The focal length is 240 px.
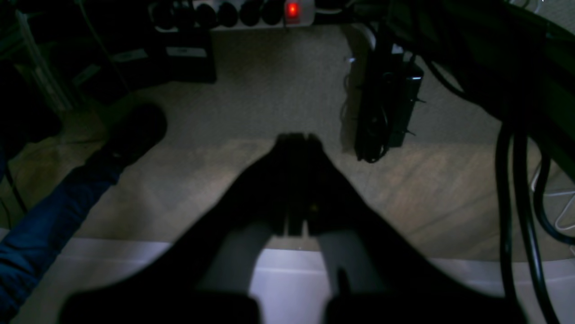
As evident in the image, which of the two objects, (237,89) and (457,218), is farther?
(457,218)

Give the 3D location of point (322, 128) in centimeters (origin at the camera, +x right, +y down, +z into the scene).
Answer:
(8.5, -10.2, 68.4)

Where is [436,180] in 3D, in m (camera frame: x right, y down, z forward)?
(0.474, 0.051, 0.799)

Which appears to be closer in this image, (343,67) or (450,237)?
(343,67)

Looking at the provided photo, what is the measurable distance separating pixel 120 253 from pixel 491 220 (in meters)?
1.452

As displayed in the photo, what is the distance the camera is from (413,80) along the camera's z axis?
1.694 feet

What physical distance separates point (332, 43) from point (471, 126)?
0.459 meters

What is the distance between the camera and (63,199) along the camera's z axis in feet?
1.672

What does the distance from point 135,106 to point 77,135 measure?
247mm

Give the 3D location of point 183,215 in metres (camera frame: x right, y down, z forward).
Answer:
(-0.429, 0.202, 0.965)

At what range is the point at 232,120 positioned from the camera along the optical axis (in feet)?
2.263

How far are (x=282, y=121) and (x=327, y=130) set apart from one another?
0.130 meters

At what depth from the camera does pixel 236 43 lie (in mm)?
565

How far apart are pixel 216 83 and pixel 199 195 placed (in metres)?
0.441

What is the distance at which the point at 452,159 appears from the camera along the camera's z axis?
2.441 feet

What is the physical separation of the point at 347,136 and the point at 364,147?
0.063 meters

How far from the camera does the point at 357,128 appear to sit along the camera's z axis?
2.172 ft

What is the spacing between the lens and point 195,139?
0.738m

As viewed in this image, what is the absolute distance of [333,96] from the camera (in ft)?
2.044

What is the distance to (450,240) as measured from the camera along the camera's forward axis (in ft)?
3.216

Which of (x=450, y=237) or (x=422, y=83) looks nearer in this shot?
(x=422, y=83)
